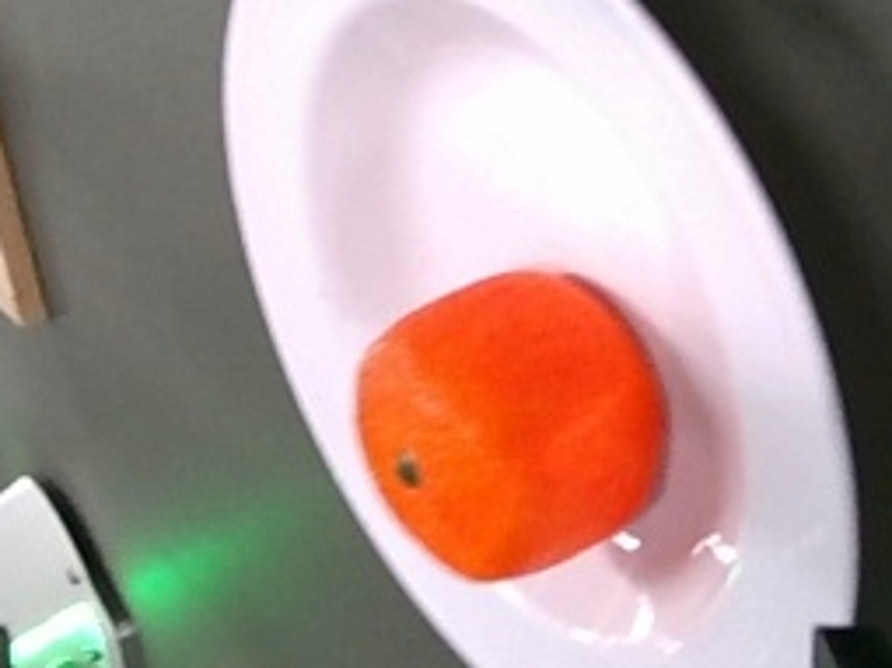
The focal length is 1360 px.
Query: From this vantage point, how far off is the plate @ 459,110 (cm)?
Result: about 31.9 centimetres
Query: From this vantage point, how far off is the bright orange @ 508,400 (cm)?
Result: about 28.2 centimetres
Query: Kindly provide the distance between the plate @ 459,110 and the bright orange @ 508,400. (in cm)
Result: about 7.4 centimetres
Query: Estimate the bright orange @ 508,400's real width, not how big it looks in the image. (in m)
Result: about 0.067 metres
